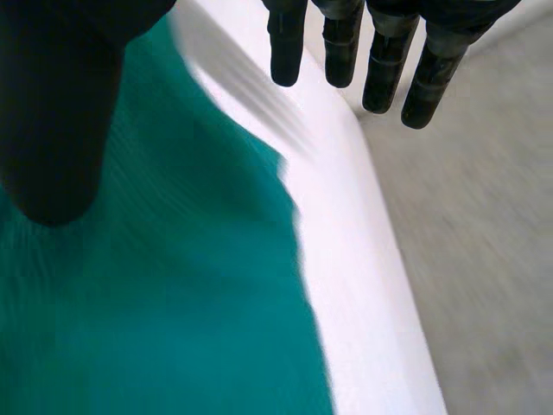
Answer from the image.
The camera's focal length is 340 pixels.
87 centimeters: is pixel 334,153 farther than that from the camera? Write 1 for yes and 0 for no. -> 0
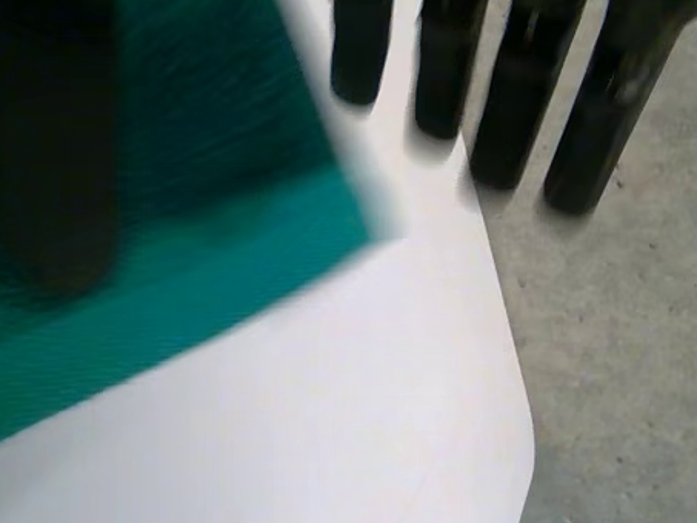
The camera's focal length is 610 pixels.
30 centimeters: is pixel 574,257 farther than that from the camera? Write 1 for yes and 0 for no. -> 1
